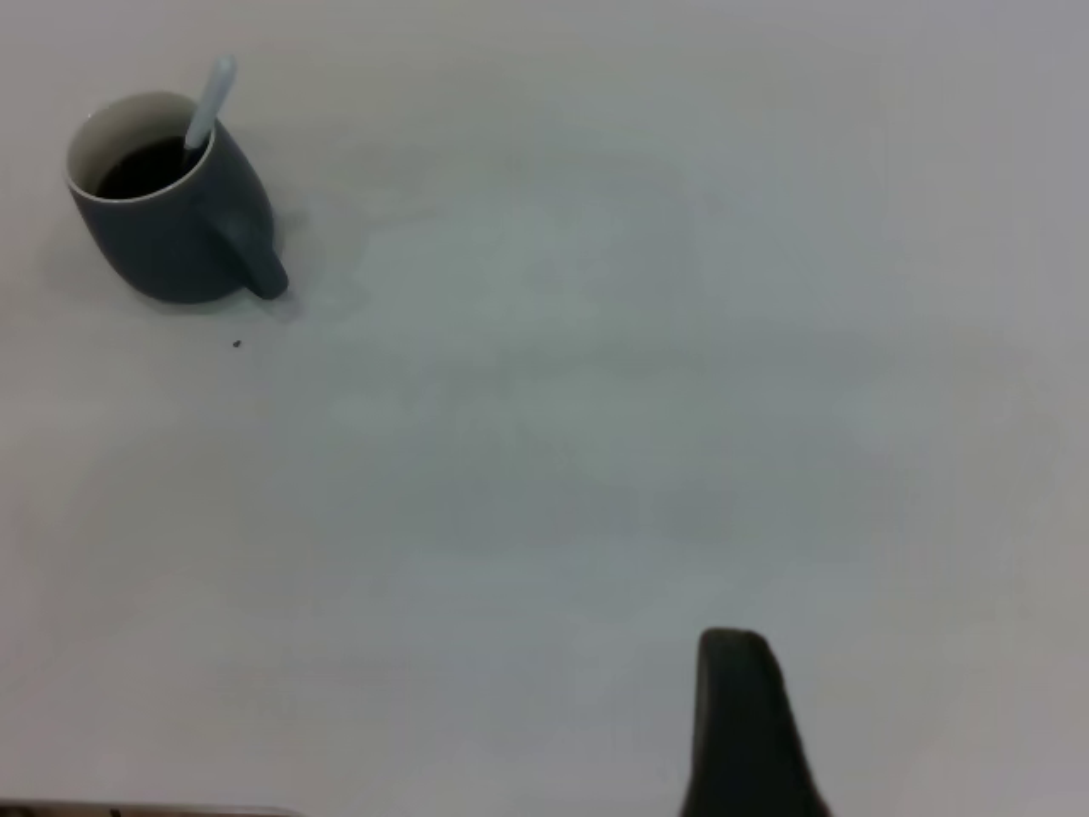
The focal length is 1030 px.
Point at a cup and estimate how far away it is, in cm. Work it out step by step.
Position in the image: (169, 232)
Edges: (99, 247), (253, 170)
Size in the image = √((253 - 99)² + (247 - 170)²) = 172 px
Physical size ≈ 9.3 cm
Distance = focal length × physical size / size in the image = 1030 × 9.3 / 172 = 55.7 cm
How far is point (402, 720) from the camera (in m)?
0.476
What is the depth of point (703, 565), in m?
0.503
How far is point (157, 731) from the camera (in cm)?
48.1
